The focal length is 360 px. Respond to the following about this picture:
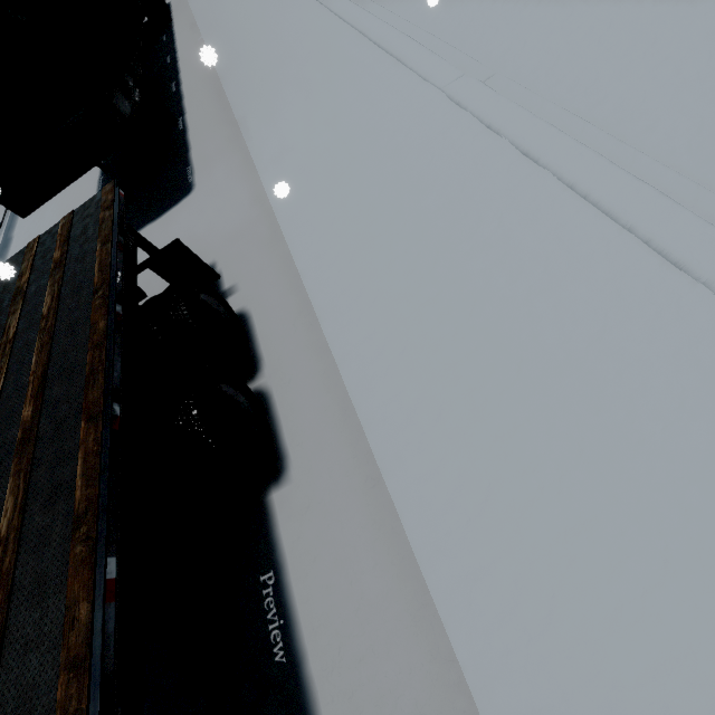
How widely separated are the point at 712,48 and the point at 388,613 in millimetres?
5843

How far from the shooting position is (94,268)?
3.39 metres

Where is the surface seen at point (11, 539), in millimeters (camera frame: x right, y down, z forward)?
(-2125, 1116, 2197)

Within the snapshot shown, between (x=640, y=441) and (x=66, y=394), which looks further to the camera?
(x=66, y=394)

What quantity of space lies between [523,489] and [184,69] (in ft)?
44.5

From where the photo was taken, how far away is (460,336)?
9.36ft

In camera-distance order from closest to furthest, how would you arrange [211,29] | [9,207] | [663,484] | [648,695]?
[648,695], [663,484], [9,207], [211,29]

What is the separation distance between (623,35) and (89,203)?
631 centimetres

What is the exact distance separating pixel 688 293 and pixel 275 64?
25.1 ft

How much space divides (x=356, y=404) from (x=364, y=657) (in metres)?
1.82

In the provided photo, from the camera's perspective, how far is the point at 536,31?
457 cm

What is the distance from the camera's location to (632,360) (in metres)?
2.32

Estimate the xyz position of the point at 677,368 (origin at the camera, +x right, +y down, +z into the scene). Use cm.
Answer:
(198, 7, 221)

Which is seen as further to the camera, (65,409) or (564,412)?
(65,409)

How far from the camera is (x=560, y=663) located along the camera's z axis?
1.86 metres

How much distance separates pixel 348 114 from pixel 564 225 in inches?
139

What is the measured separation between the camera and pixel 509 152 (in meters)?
3.49

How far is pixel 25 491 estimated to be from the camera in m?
2.35

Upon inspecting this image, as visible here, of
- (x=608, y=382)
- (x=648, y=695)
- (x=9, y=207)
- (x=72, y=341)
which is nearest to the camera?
(x=648, y=695)

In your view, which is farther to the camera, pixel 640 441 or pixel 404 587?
pixel 404 587

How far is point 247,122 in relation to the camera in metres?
6.10

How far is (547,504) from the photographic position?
2.16 metres

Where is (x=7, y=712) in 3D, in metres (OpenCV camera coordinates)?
(-1.68, 1.70, 1.71)
